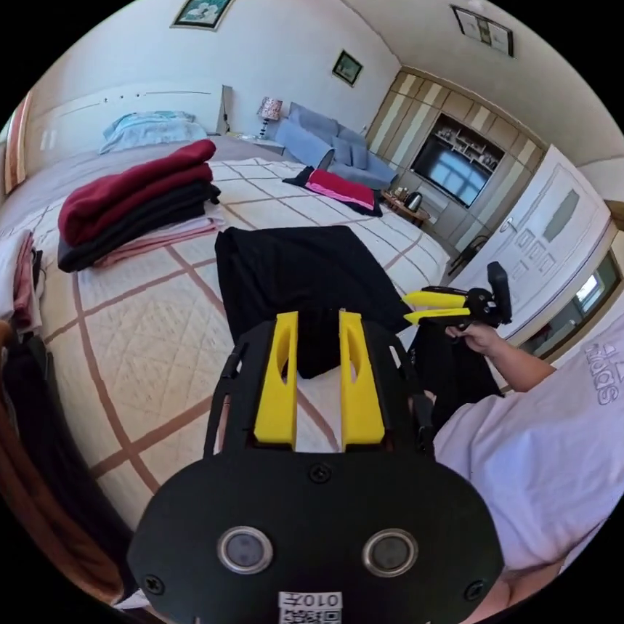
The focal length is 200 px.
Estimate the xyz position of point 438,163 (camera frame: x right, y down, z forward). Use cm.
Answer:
(230.6, -273.9, 269.4)

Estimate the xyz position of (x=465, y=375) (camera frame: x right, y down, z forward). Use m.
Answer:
(0.430, 0.174, 0.455)

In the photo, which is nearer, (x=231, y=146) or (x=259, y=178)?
(x=259, y=178)

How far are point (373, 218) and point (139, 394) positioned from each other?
0.899 meters

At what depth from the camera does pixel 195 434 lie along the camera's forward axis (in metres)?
0.166

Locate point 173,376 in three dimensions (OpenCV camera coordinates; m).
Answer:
(-0.158, 0.073, 0.193)

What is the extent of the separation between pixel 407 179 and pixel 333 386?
14.023 feet

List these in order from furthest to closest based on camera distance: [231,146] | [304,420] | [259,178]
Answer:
[231,146] → [259,178] → [304,420]

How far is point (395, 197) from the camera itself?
230.9 cm

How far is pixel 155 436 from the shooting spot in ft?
0.478

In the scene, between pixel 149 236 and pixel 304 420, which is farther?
pixel 149 236

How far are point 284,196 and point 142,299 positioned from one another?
576 millimetres

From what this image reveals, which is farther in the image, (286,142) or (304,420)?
(286,142)

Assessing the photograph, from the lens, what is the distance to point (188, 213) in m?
0.316

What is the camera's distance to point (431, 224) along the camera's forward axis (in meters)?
3.214

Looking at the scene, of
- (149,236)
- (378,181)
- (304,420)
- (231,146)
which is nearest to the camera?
(304,420)

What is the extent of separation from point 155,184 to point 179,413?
0.338m

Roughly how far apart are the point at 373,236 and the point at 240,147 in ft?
3.997

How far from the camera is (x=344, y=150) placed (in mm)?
2526

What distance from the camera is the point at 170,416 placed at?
0.165 meters

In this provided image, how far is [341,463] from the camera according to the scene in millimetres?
47

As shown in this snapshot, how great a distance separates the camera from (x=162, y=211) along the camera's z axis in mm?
269

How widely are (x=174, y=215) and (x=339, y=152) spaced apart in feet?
10.284
